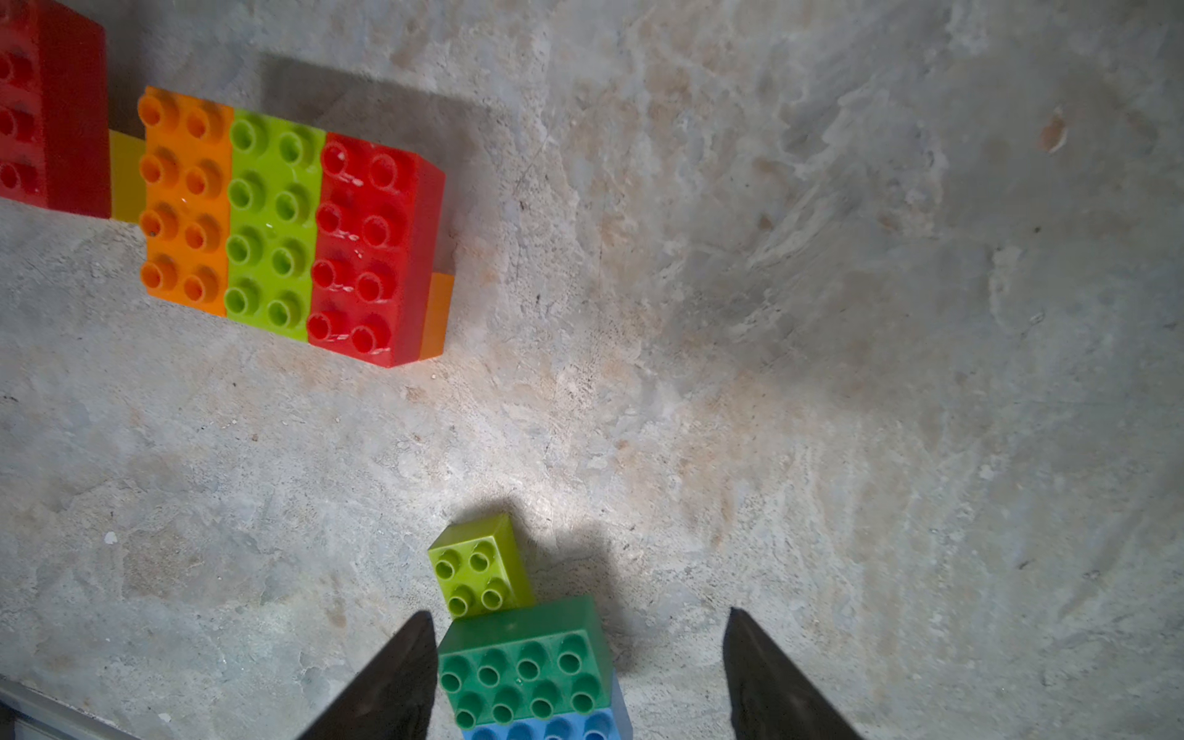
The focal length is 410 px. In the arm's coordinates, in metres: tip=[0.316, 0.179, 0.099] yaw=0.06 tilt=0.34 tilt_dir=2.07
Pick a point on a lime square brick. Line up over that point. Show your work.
Lime square brick: pixel (478, 568)
Spot straight below the gripper: (607, 483)
Error right in the picture ≈ -0.051 m
Error up in the picture ≈ -0.029 m
Picture right, in the arm's axes = (cos(yaw), sin(yaw)) = (cos(0.06), sin(0.06)) = (0.998, 0.060)
Picture up, in the arm's axes = (-sin(yaw), cos(yaw)) = (-0.060, 0.998)
Move = error right * picture right + error up * picture up = -0.051 * (0.998, 0.060) + (-0.029) * (-0.060, 0.998) = (-0.049, -0.032) m
New position = tip + move = (0.316, 0.179) + (-0.049, -0.032) = (0.267, 0.147) m
Length of the move = sqrt((-0.049)^2 + (-0.032)^2) = 0.059 m
Already lined up (within 0.02 m)? 0.059 >= 0.02, so no
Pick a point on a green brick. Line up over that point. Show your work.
Green brick: pixel (273, 191)
Spot straight below the gripper: (607, 483)
Error right in the picture ≈ -0.108 m
Error up in the picture ≈ 0.105 m
Picture right, in the arm's axes = (cos(yaw), sin(yaw)) = (cos(0.06), sin(0.06)) = (0.998, 0.060)
Picture up, in the arm's axes = (-sin(yaw), cos(yaw)) = (-0.060, 0.998)
Move = error right * picture right + error up * picture up = -0.108 * (0.998, 0.060) + 0.105 * (-0.060, 0.998) = (-0.114, 0.098) m
New position = tip + move = (0.316, 0.179) + (-0.114, 0.098) = (0.202, 0.277) m
Length of the move = sqrt((-0.114)^2 + 0.098^2) = 0.150 m
Already lined up (within 0.02 m)? 0.150 >= 0.02, so no
